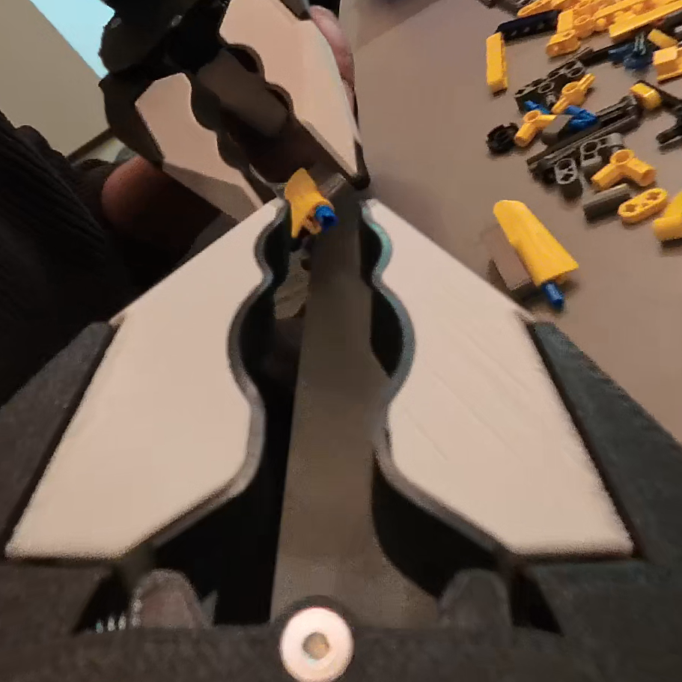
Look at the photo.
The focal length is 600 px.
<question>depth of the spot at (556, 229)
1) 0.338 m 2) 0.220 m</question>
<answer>2) 0.220 m</answer>
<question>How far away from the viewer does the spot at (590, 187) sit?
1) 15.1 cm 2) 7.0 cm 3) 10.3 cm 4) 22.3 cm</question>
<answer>4) 22.3 cm</answer>
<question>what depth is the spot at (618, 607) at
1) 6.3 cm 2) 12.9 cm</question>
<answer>1) 6.3 cm</answer>
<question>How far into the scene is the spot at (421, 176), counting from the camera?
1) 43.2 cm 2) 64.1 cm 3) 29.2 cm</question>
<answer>3) 29.2 cm</answer>
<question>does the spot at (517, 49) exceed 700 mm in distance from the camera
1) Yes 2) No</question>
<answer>2) No</answer>
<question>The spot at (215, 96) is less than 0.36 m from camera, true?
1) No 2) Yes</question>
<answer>2) Yes</answer>
